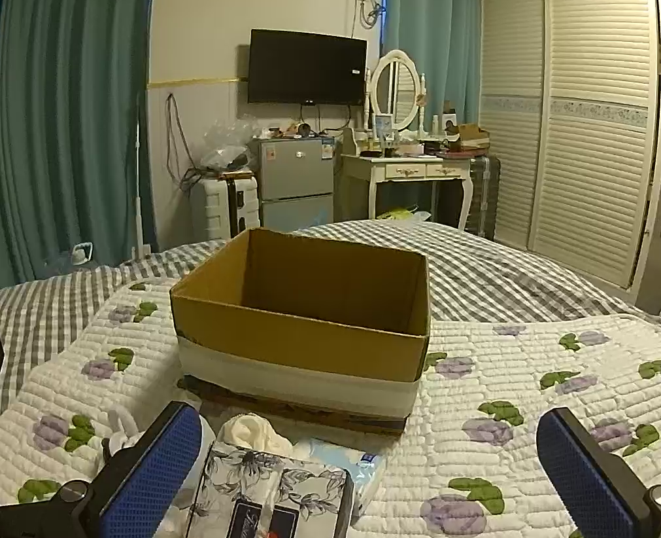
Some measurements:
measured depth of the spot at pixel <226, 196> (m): 1.77
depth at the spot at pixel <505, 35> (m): 2.28
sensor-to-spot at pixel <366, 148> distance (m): 2.19
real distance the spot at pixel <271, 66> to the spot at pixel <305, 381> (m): 2.07
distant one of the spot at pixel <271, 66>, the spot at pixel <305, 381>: spot at pixel <271, 66>
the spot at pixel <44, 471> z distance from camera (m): 0.25
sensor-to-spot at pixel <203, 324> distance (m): 0.31
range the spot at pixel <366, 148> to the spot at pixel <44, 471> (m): 2.16
